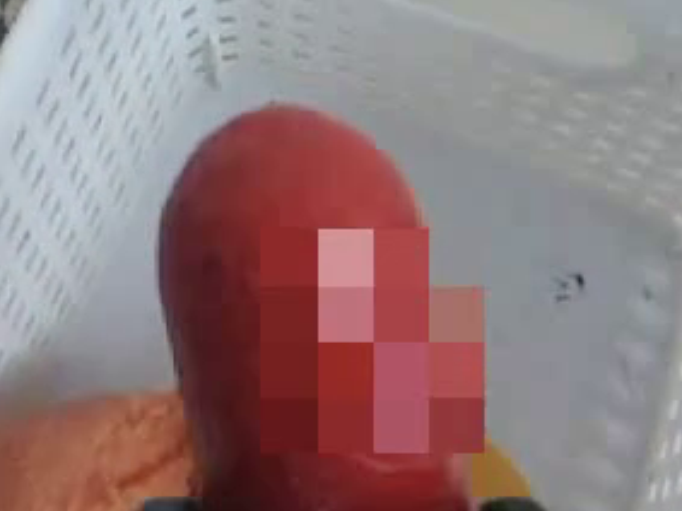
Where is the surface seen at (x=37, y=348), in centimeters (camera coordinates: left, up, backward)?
(6.3, -1.9, -24.6)

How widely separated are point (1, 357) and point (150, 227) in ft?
0.184

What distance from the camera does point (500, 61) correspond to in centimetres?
24.7

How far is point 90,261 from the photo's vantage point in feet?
0.854

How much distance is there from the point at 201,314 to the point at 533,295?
176mm

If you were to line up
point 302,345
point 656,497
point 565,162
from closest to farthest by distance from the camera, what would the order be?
point 302,345 → point 656,497 → point 565,162

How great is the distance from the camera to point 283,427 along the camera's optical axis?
0.101 metres

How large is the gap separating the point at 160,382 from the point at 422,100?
8.7cm

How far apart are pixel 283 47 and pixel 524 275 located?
0.076 m

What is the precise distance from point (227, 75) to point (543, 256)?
8.6 cm

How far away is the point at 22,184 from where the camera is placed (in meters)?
0.206

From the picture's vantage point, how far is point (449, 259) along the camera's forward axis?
27.4 cm

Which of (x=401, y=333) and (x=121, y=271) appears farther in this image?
(x=121, y=271)

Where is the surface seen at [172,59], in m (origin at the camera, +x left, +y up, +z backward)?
(0.038, 0.044, -0.264)

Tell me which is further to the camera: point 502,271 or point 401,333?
point 502,271

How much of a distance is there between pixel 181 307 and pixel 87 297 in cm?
16.1

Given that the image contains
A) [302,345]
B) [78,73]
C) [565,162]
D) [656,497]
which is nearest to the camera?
[302,345]

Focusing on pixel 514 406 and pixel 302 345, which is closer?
pixel 302 345

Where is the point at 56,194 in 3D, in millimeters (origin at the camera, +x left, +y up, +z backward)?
(54, 12, -225)

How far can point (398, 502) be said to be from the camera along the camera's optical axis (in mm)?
104

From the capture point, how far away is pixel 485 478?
20.9cm

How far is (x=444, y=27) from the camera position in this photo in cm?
24.4

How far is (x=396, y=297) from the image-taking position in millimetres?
103
